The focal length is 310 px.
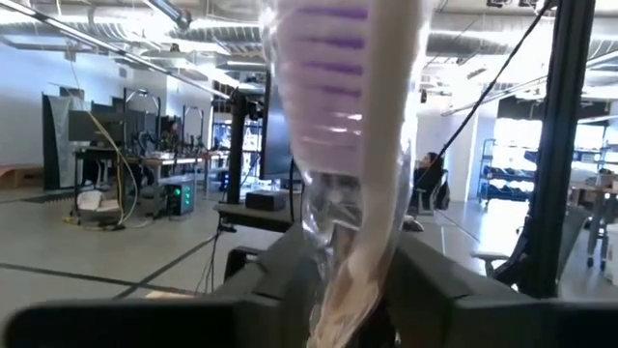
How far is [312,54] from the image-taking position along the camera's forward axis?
0.239 ft

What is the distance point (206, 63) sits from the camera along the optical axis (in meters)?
4.961

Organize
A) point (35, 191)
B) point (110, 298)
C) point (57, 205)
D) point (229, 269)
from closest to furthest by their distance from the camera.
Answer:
1. point (229, 269)
2. point (110, 298)
3. point (57, 205)
4. point (35, 191)

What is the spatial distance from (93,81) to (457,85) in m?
5.911

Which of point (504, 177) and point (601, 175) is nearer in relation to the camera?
point (601, 175)

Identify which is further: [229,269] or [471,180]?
[471,180]

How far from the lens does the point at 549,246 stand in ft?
1.514

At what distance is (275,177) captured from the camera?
3.140 feet

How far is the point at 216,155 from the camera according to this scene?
5331 millimetres

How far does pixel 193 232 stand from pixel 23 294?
69.86 inches

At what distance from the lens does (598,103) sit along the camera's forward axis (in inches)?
174.39

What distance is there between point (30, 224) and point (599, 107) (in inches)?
302.37

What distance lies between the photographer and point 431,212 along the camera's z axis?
4.213 meters

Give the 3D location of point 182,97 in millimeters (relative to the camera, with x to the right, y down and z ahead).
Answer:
(-2208, -1374, 5350)

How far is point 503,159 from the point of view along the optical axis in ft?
16.352

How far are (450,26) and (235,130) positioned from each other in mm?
3703

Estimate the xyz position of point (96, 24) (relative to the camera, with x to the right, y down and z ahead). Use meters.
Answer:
(-2.892, -2.046, 4.151)

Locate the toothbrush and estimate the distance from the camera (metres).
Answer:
(344, 126), 0.075 metres
